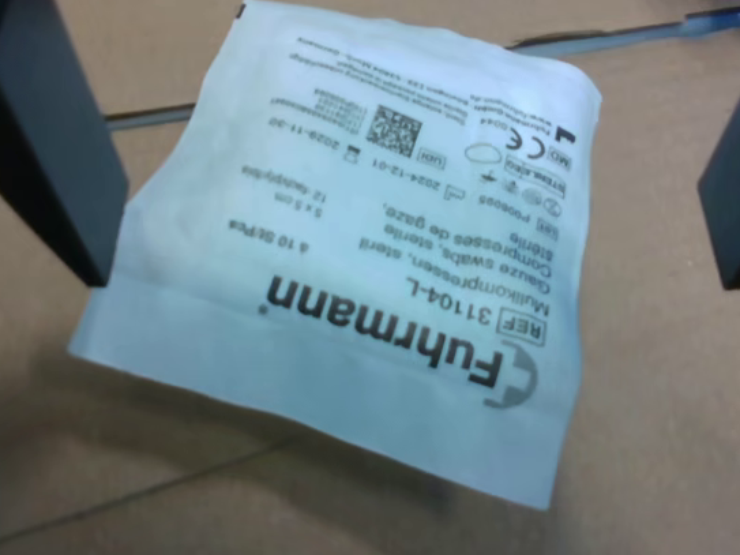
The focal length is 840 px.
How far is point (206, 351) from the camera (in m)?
0.120
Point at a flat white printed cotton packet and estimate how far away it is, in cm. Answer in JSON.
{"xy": [356, 263], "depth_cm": 12.5}
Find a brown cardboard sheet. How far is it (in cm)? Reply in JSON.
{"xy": [710, 400], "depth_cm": 15.9}
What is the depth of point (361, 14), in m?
0.205
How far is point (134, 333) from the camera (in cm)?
12.0
